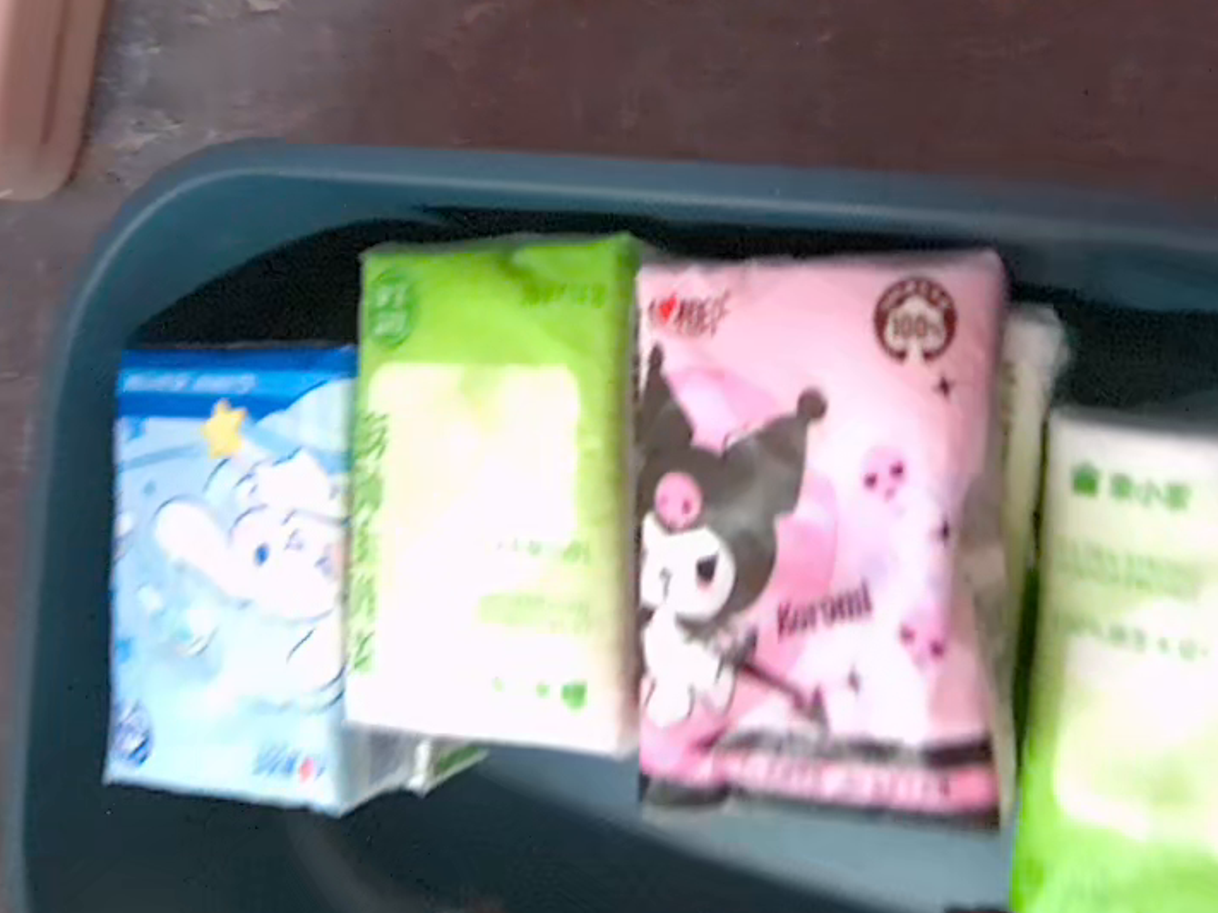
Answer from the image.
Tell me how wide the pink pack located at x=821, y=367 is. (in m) roughly 0.046 meters
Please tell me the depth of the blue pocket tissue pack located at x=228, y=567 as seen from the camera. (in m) roughly 0.197 meters
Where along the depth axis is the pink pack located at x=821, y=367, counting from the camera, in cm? roughly 15.8 centimeters
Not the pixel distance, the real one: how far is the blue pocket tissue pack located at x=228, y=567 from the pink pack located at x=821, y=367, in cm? roughly 11.0 centimeters
